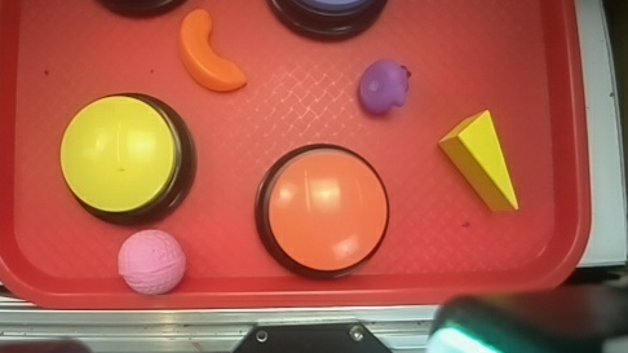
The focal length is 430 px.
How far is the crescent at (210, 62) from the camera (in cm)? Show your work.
True size ≈ 5.5 cm
Endpoints: (184, 18), (227, 91)
Size in the image = √((227 - 184)² + (91 - 18)²) = 85 px
Depth = focal length · true size / size in the image = 430 · 5.5 / 85 = 27.8 cm
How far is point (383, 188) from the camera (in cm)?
25.7
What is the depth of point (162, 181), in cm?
25.3
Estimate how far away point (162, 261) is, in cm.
25.3
